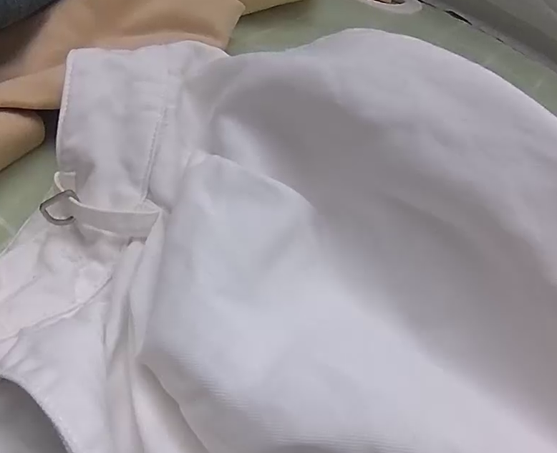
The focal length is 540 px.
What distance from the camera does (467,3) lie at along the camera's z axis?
40.8cm

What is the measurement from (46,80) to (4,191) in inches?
2.34

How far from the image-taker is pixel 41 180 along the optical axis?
8.70 inches

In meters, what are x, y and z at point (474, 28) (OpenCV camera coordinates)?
(0.164, -0.172, 0.407)

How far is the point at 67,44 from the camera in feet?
0.853

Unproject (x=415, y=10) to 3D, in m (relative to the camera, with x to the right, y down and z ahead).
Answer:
(0.114, -0.180, 0.404)

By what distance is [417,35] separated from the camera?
0.369 m

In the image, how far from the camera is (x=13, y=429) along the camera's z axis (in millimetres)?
145

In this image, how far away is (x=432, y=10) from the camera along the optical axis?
16.38 inches

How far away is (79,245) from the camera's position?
180 millimetres

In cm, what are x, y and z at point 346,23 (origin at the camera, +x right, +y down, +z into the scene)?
(5.1, -14.7, 36.4)

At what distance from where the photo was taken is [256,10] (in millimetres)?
334

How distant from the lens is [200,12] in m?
0.290
